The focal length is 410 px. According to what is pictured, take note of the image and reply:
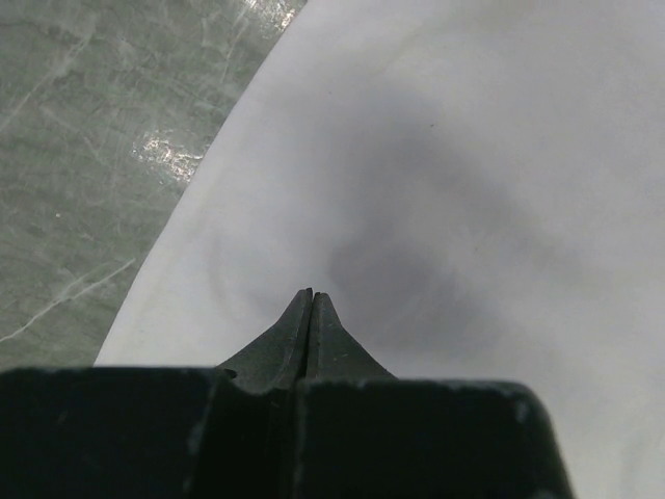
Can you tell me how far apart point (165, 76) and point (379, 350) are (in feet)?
0.479

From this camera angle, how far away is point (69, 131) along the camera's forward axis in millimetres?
154

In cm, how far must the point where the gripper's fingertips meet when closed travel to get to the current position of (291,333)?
4.9

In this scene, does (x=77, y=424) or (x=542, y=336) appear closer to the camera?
(x=77, y=424)

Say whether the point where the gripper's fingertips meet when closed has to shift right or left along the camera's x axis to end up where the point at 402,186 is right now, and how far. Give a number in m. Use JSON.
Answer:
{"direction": "right", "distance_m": 0.035}

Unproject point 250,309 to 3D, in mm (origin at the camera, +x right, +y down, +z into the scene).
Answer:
(-36, 26, 183)

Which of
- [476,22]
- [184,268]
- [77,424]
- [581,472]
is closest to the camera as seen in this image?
[77,424]

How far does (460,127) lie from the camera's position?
157mm

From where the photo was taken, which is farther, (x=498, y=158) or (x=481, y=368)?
(x=481, y=368)

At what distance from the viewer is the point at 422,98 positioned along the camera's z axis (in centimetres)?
15.3

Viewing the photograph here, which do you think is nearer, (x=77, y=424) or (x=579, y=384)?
(x=77, y=424)

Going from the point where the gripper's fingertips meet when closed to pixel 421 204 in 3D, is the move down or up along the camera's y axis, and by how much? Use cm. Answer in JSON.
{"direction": "up", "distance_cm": 3.7}

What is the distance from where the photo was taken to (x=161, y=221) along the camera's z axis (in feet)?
0.550

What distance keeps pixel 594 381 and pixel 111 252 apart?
0.775 feet

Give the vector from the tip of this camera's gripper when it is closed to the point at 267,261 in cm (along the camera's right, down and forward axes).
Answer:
(-2.1, -1.4, 2.6)

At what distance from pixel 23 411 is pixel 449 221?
0.159 m

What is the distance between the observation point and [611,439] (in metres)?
0.215

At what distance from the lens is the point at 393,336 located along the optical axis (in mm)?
190

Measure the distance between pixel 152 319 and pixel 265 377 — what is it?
13.1 centimetres

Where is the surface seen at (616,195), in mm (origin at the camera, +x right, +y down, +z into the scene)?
(119, -23, 168)

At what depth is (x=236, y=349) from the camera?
19.1 cm

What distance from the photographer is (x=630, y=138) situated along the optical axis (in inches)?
6.28

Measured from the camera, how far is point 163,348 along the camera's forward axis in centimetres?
19.0

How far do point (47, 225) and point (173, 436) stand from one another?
17.4 centimetres

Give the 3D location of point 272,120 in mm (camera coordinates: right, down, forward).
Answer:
(-22, -50, 154)

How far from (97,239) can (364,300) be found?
117 millimetres

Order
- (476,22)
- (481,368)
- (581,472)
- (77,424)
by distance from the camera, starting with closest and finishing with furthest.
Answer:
1. (77,424)
2. (476,22)
3. (481,368)
4. (581,472)
